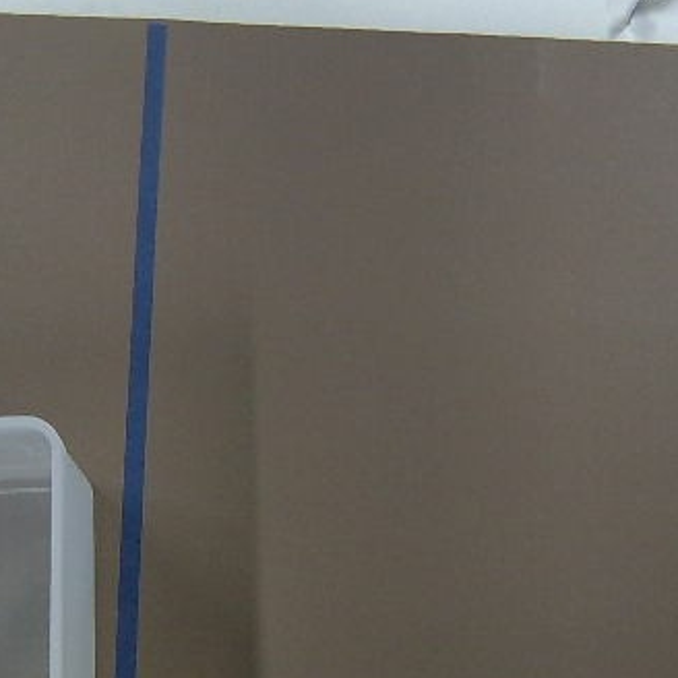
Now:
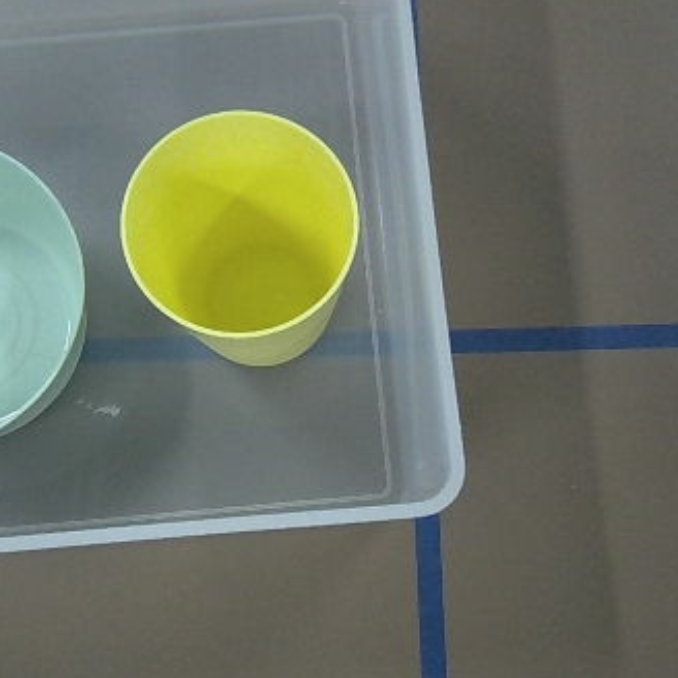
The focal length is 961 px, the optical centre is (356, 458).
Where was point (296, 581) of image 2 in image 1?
out of view
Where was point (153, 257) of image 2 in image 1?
out of view
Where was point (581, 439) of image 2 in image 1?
out of view
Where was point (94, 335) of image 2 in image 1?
out of view
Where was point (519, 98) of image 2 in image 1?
[223, 568]
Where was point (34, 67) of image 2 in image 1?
out of view
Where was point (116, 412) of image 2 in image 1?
out of view
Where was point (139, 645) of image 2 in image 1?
out of view
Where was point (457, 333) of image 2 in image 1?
out of view
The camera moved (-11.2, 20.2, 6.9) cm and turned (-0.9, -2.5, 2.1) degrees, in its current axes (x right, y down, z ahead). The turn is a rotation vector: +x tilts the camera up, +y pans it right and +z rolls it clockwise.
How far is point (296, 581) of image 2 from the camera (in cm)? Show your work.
In image 1: out of view, so can't triangulate
Estimated depth ~ 37.8 cm
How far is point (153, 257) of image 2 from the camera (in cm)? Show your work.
In image 1: out of view, so can't triangulate
Estimated depth ~ 33.7 cm
